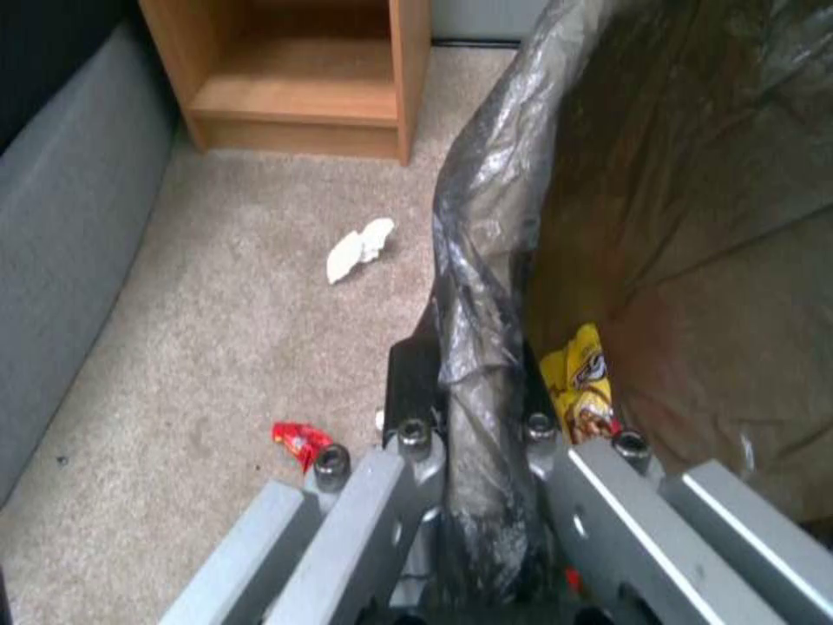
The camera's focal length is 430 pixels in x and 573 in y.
Q1. Work out how long the white scrap at 357,248 is.
A1. About 4.4 in.

